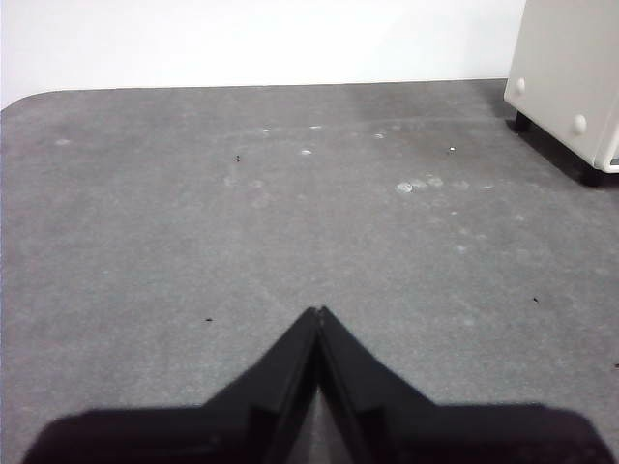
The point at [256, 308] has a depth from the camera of 29.1 centimetres.
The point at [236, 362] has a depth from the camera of 25.5 centimetres.
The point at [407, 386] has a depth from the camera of 8.3 centimetres.
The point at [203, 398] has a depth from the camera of 23.6 centimetres.
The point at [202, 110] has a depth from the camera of 61.0 centimetres.
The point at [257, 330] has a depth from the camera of 27.5 centimetres.
